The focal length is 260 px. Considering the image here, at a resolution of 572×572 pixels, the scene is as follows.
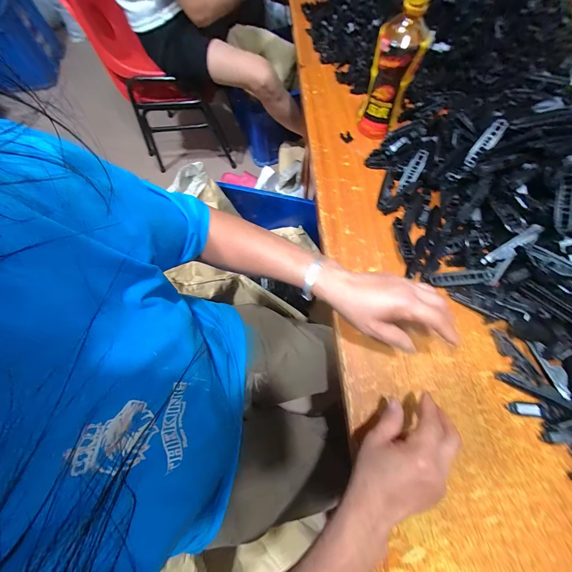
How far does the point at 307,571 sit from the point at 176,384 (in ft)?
0.69

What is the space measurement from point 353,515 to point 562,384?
313 mm

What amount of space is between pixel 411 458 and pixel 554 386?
0.24 metres

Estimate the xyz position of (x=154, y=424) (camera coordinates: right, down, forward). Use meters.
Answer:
(-0.131, 0.138, 0.255)

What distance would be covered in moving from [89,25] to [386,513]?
155.0cm

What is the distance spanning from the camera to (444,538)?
0.30m

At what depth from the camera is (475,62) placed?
1.614 feet

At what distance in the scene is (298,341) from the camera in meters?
0.48

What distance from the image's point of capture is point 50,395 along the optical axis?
0.639 feet

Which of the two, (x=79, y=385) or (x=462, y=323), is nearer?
(x=79, y=385)

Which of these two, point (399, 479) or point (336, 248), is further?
point (336, 248)

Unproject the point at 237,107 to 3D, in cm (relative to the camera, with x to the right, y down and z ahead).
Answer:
(-22.2, -82.2, 118.5)

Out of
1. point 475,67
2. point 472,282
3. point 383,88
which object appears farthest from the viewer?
point 475,67

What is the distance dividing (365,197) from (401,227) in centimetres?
8.5

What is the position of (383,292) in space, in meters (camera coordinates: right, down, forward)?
(0.109, 0.007, 0.289)

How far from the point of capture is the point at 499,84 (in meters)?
0.50

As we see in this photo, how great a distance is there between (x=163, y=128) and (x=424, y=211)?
111.4 cm

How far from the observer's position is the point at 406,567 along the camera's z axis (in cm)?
28.9

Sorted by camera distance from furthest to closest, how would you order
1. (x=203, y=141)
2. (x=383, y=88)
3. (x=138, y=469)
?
(x=203, y=141) → (x=383, y=88) → (x=138, y=469)

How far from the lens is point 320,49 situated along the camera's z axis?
1.916 feet

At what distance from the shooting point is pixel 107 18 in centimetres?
86.0

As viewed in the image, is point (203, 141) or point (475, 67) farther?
point (203, 141)

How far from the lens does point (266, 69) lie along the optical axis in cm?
76.8
